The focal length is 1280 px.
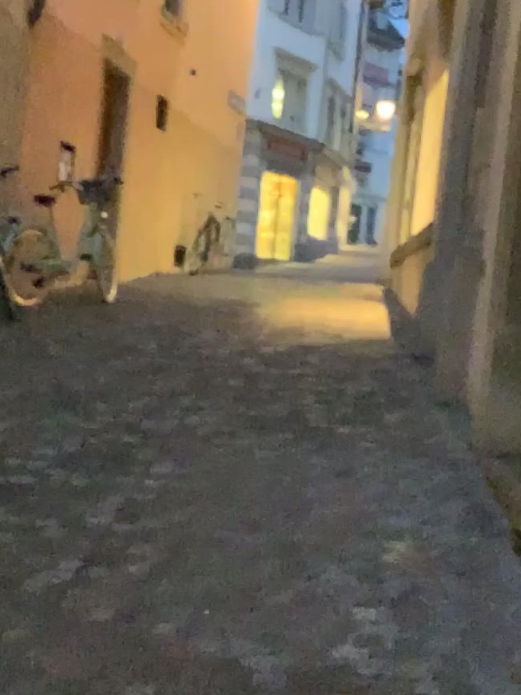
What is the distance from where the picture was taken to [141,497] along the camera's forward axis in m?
4.65

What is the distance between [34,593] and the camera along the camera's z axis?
12.1 ft

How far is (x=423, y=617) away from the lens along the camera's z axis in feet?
12.0

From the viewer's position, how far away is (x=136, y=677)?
3.14 m
